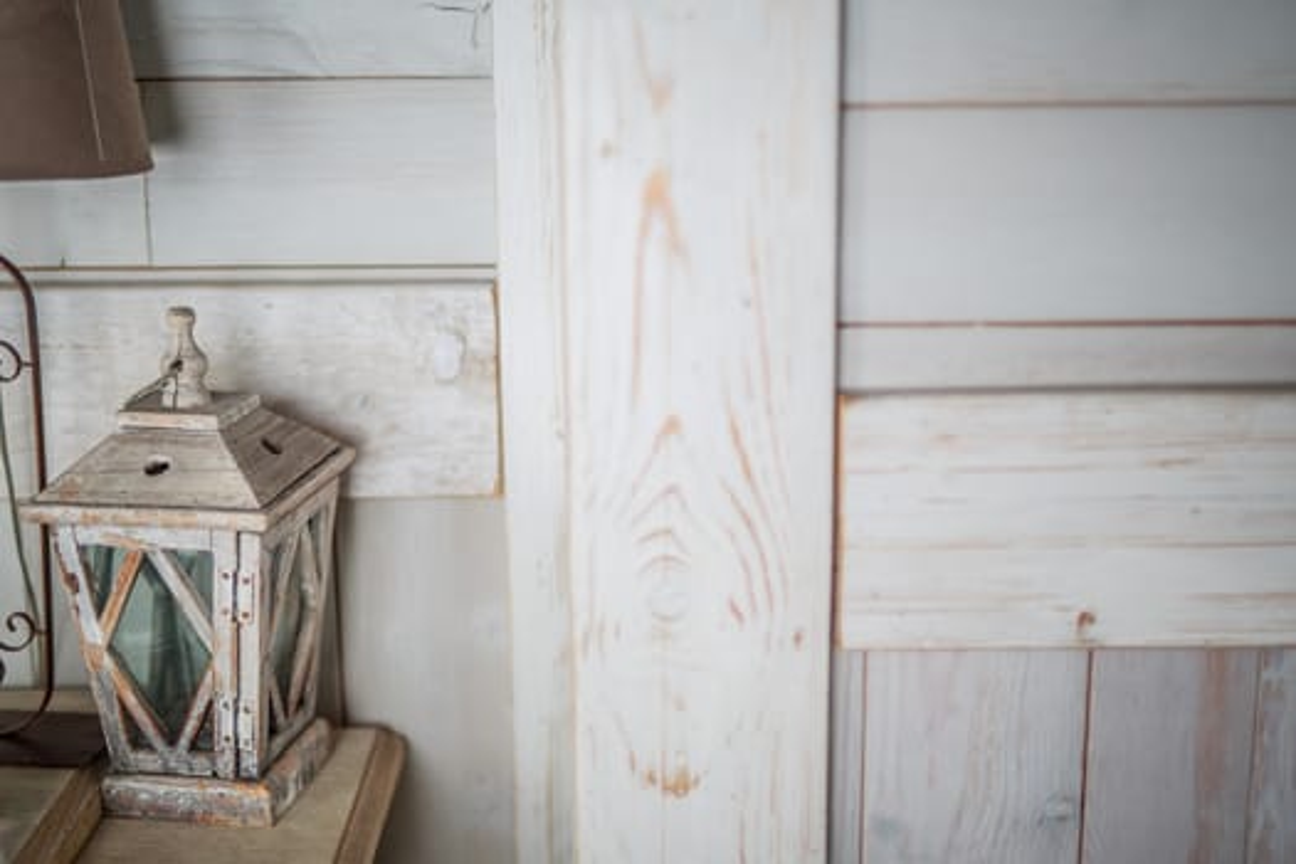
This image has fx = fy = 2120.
Question: Guess how far the white wooden lantern at column 201, row 596 is from the lens. A rough figure will do.
Answer: Approximately 1.4 m.

Question: Checking: how far is the lantern glass pane at column 156, row 625 from my camera right now? A rough figure will do.
Answer: Roughly 1.4 m.

Question: How far is the lantern glass pane at column 156, row 625 located from the lantern finial knob at column 183, row 364? A rough figure will do.
Answer: Around 0.2 m.

Question: Can you tell how far the lantern finial knob at column 183, row 364 is from the camera? A rough figure will do.
Answer: Roughly 1.4 m.

Question: Is the surface at column 371, row 541 more in the foreground than the surface at column 77, row 25? Answer yes or no.
Answer: no

Question: Quick one: depth of the lantern base at column 223, row 791? A rough figure will do.
Answer: Maybe 1.4 m.

Question: What's the distance from my viewpoint to the lantern roof at column 191, row 450? A rough figure will do.
Answer: The lantern roof at column 191, row 450 sits about 1.4 m away.

Question: What's the camera depth reading for the surface at column 707, row 322? A rough figure will do.
Answer: I'd estimate 1.4 m.

